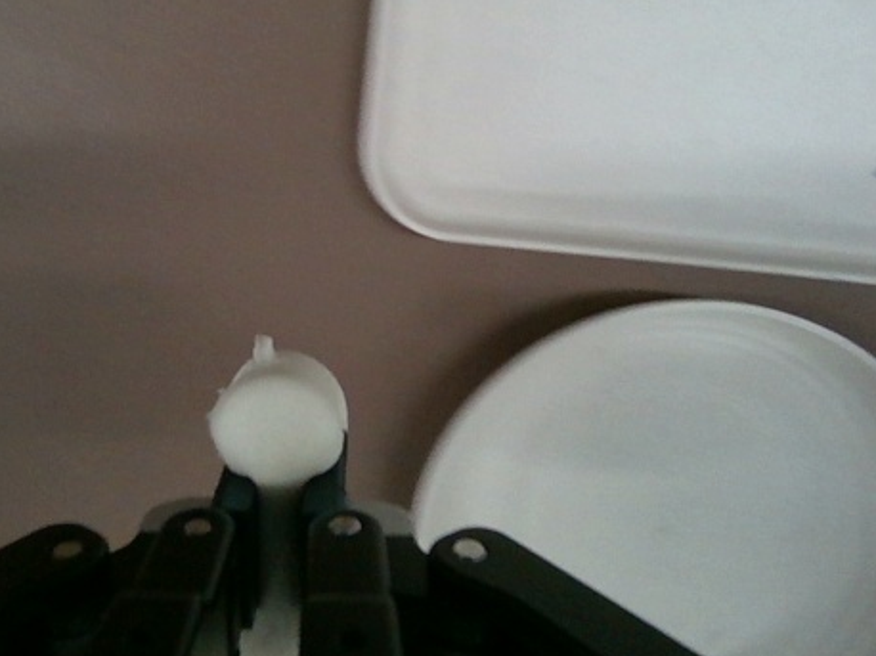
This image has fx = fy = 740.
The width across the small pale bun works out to 2.4 cm.
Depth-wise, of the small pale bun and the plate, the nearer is the small pale bun.
